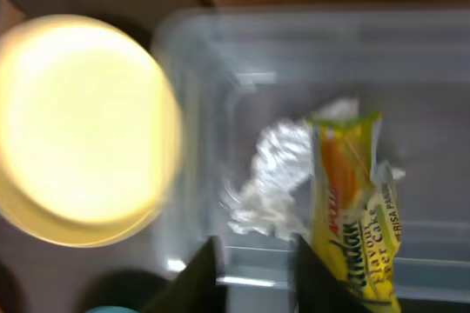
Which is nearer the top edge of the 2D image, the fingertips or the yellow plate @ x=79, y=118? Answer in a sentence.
The yellow plate @ x=79, y=118 is nearer the top of the 2D image than the fingertips.
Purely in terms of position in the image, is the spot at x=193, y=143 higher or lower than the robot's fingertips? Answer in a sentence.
The spot at x=193, y=143 is higher in the image.
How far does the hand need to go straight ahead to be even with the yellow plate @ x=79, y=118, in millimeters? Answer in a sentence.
The along-axis distance from the fingertips to the yellow plate @ x=79, y=118 works out to 164 millimeters.
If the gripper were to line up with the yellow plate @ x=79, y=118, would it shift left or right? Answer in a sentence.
To grasp the yellow plate @ x=79, y=118, the jaws have to slide left.
